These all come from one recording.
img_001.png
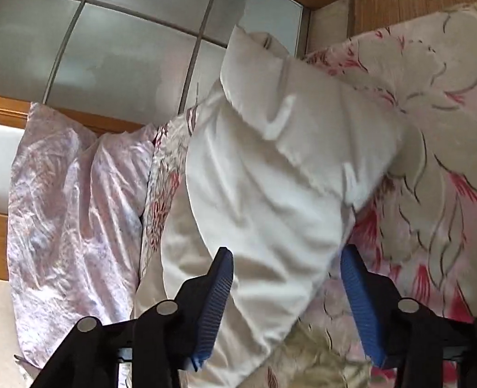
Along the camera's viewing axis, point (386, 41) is eleven centimetres out.
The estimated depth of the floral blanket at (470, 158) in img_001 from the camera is seven centimetres.
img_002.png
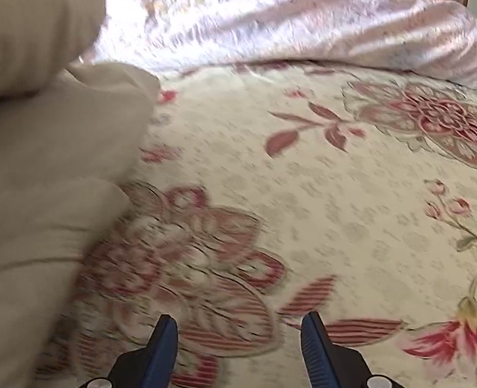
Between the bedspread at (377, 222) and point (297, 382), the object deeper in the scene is the bedspread at (377, 222).
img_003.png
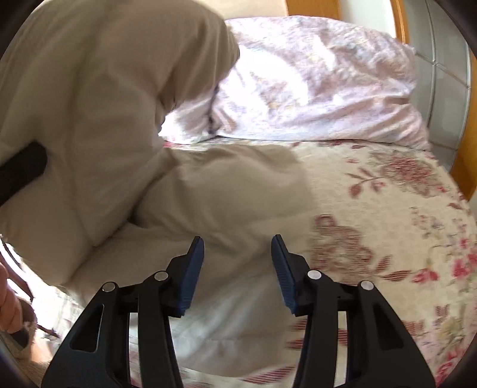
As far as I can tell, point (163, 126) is forty-two centimetres from the camera.
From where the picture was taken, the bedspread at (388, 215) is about nineteen centimetres away.
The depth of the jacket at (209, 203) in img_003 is fifteen centimetres.
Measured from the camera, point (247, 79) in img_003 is thirty-five centimetres away.
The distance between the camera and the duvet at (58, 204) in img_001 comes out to forty-five centimetres.
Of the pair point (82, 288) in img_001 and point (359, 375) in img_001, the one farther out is point (82, 288) in img_001.
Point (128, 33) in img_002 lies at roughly thirty-five centimetres from the camera.
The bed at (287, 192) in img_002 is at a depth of nineteen centimetres.
